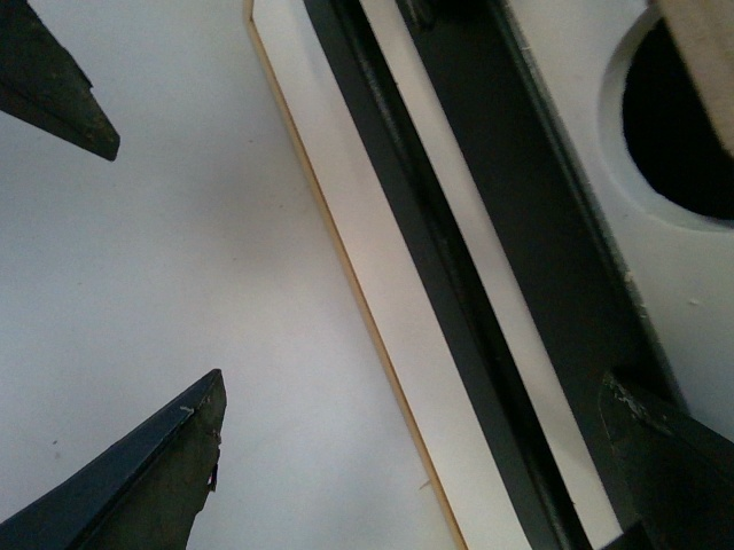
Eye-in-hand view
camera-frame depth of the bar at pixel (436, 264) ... 9.4 cm
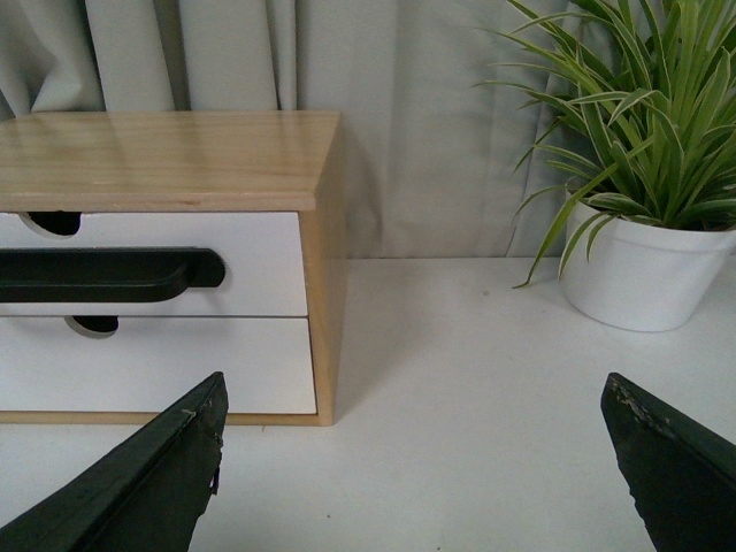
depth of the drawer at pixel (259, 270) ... 30.6 cm
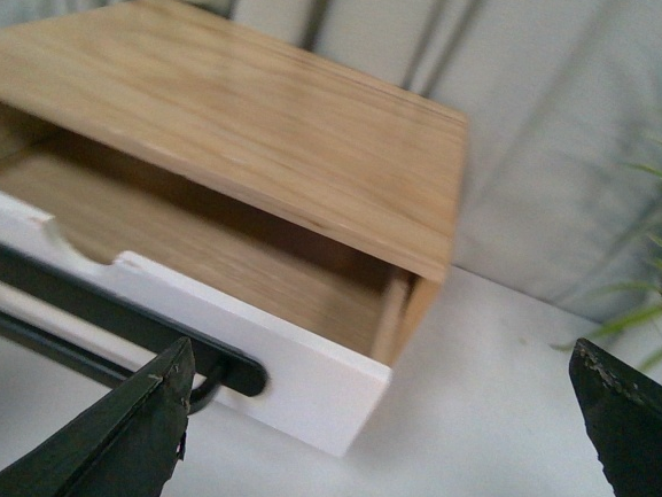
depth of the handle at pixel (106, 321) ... 23.8 cm
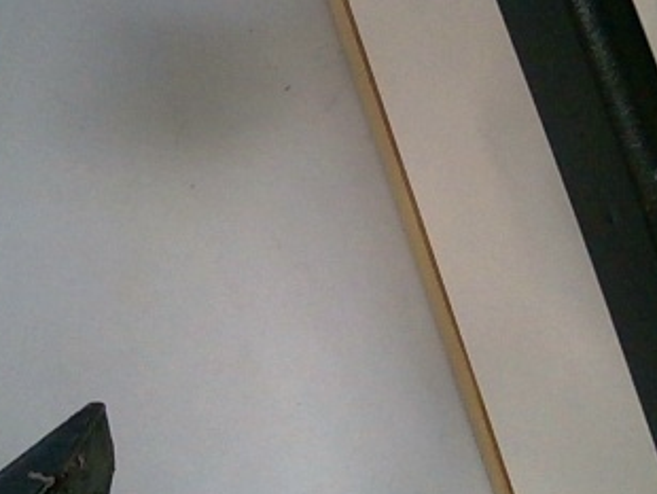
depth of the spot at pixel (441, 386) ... 24.1 cm
